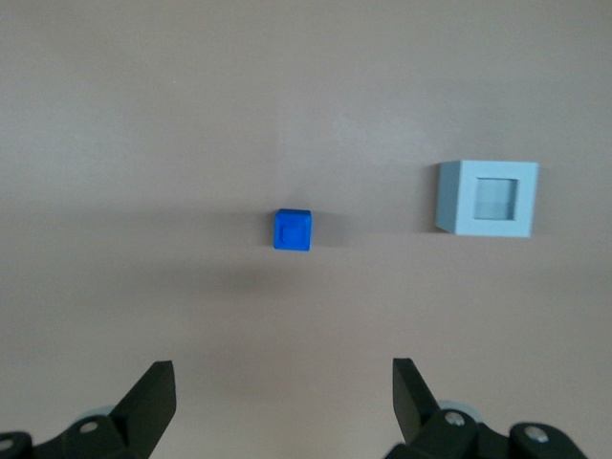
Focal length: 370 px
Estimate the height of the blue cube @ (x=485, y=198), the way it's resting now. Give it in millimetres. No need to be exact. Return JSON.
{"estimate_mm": 74}
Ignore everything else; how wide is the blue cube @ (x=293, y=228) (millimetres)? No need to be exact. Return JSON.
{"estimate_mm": 45}
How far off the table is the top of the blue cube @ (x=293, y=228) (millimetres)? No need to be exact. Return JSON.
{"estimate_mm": 71}
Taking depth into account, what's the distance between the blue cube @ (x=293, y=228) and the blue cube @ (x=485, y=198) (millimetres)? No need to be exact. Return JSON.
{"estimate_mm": 239}
